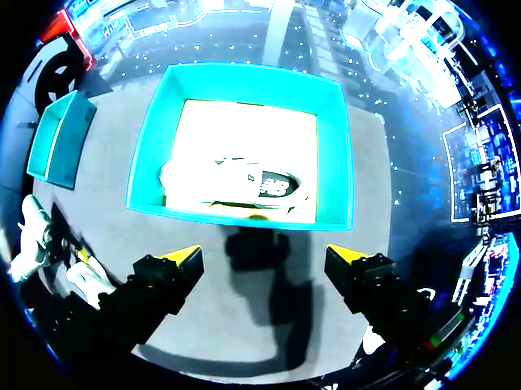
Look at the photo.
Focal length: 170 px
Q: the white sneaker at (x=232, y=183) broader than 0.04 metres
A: Yep
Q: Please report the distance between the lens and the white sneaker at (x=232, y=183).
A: 0.279 metres
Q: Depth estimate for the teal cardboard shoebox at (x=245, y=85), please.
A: 0.337 metres
